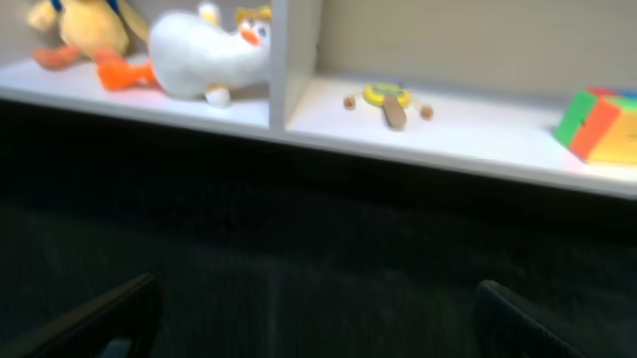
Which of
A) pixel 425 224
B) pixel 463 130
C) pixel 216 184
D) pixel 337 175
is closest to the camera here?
pixel 463 130

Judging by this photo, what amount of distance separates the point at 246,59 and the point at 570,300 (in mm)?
344

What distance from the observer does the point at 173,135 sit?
0.44 meters

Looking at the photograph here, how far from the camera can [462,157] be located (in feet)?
0.88

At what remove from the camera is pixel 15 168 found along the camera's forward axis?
360 mm

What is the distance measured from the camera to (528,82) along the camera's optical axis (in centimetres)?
40.8

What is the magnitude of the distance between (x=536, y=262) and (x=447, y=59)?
0.26 m

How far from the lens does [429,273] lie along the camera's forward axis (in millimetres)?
280

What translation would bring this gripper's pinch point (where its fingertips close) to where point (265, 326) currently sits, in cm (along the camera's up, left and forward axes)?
(-7.2, 3.7, 13.0)

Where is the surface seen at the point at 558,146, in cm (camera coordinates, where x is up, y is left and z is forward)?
(3.3, -22.4, 30.0)

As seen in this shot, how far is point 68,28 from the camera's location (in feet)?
1.15

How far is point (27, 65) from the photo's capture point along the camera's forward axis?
35.2 centimetres

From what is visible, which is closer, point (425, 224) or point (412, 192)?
point (425, 224)

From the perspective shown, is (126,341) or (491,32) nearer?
(126,341)

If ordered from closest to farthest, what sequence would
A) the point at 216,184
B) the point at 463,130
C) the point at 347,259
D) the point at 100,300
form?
the point at 100,300 → the point at 347,259 → the point at 463,130 → the point at 216,184

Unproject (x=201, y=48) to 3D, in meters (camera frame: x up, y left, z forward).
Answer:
(0.118, 0.101, 0.285)

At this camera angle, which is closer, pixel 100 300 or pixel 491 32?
pixel 100 300

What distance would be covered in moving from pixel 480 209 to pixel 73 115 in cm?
56.2

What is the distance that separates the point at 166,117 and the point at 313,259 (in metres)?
0.18

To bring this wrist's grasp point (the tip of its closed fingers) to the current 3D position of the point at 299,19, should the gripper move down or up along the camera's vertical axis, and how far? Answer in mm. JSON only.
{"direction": "up", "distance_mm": 167}

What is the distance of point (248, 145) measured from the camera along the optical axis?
0.43 meters

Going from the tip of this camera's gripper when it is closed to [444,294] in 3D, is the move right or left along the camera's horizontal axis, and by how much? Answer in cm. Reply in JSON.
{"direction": "right", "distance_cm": 10.3}

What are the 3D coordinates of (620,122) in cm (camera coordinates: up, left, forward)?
(4.7, -24.1, 25.7)

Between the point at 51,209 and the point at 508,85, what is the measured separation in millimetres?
533

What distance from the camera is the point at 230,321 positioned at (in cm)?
23.0

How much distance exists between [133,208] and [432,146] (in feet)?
0.95

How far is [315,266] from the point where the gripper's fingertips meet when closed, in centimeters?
18.4
